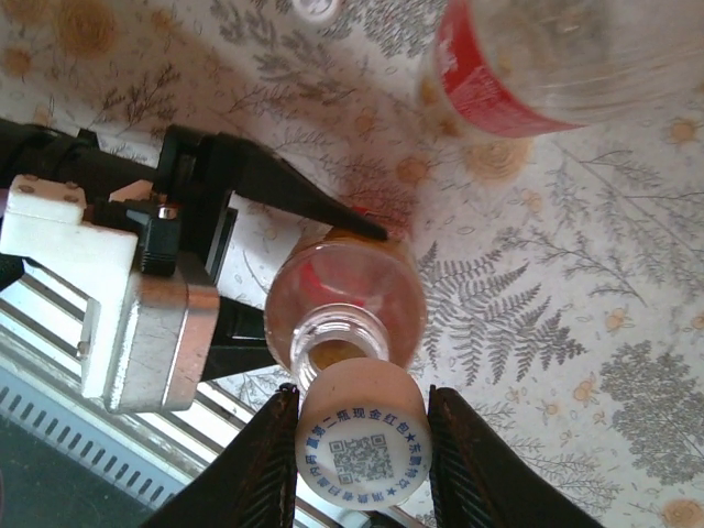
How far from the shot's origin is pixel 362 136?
284mm

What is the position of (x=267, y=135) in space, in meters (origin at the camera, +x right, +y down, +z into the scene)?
(-0.057, -0.088, 0.286)

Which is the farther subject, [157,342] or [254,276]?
[254,276]

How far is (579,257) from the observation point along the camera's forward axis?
297mm

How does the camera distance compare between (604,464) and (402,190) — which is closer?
(402,190)

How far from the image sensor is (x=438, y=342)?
315 millimetres

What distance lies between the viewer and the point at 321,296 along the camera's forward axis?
0.15 m

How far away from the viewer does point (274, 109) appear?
28.2 cm

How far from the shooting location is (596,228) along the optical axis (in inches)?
11.48

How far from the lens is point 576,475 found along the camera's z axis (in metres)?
0.34

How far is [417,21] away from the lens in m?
0.27

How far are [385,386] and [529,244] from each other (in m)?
0.24

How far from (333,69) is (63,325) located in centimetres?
27.3

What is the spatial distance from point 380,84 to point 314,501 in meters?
0.32

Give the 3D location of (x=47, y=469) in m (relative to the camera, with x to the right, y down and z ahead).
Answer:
(-0.252, 0.165, 0.349)

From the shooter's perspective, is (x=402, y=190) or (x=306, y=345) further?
(x=402, y=190)

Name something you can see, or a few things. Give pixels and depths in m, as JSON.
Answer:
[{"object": "amber bottle", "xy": [342, 288], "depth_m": 0.149}, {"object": "white cap", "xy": [362, 449], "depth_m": 0.086}]

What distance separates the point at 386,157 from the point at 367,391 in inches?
8.79
